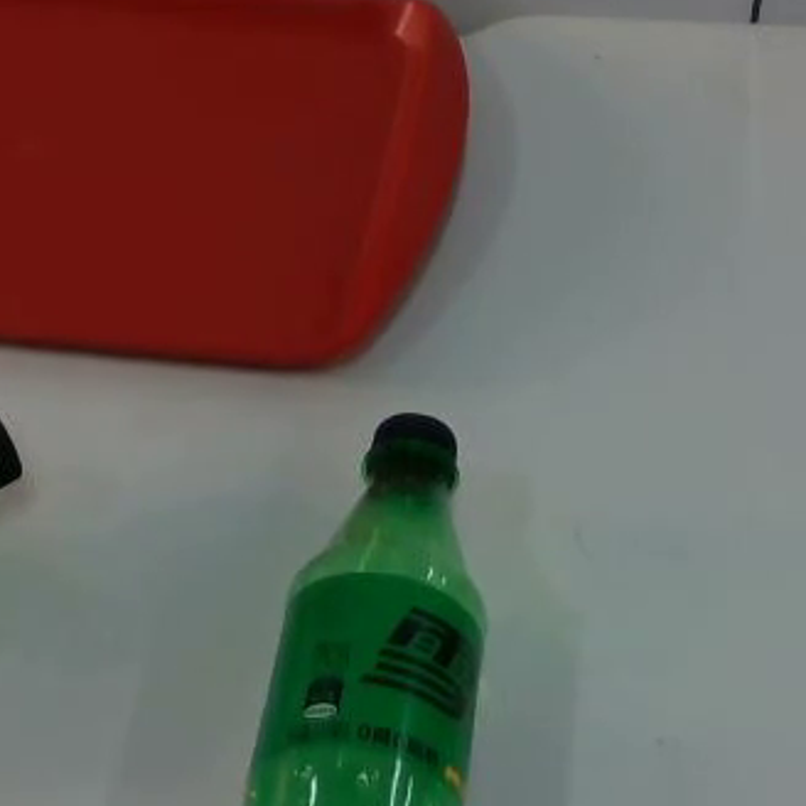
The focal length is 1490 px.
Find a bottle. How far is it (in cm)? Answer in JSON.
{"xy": [367, 728], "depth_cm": 39.4}
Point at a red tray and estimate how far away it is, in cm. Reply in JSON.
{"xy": [180, 168], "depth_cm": 64.9}
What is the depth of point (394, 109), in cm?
67.5
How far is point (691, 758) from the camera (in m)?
0.46
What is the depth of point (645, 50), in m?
0.71
